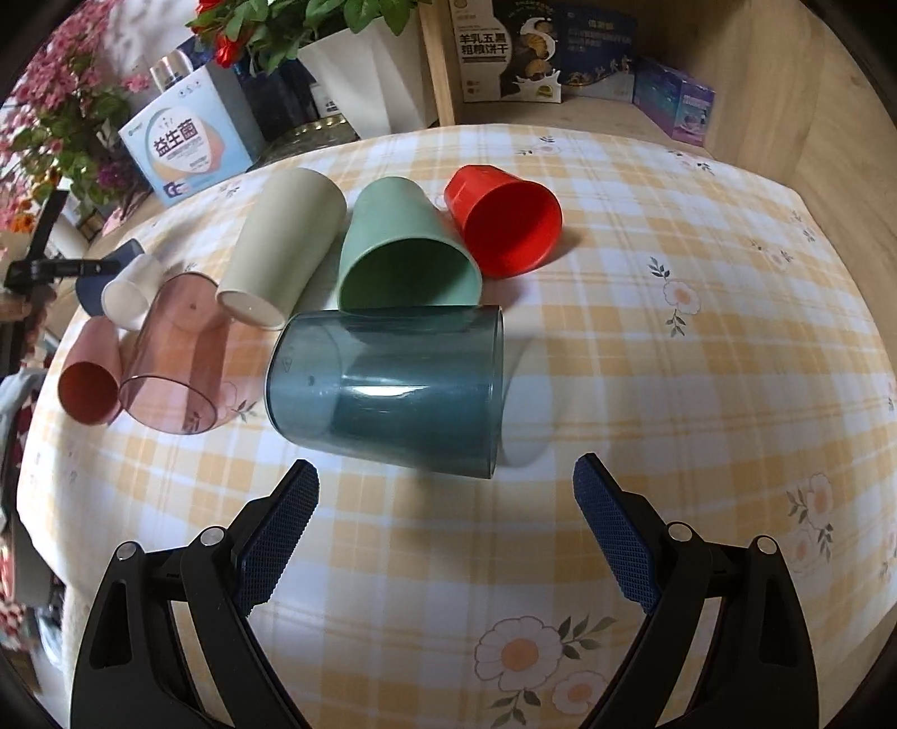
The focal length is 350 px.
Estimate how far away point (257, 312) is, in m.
0.203
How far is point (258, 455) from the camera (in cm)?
18.0
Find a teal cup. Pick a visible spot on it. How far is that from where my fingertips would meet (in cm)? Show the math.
Where the fingertips would meet: at (445, 468), depth ≈ 12.9 cm
Teal cup: at (387, 386), depth ≈ 11.8 cm
Forward = object depth - fingertip depth = 11.8 - 12.9 = -1.1 cm
Right of the fingertips ≈ -2.0 cm
Down from the fingertips ≈ -3.2 cm
Distance = √(forward² + right² + down²) = √((-1.1)² + (-2.0)² + (-3.2)²) = 3.9 cm
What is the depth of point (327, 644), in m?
0.125
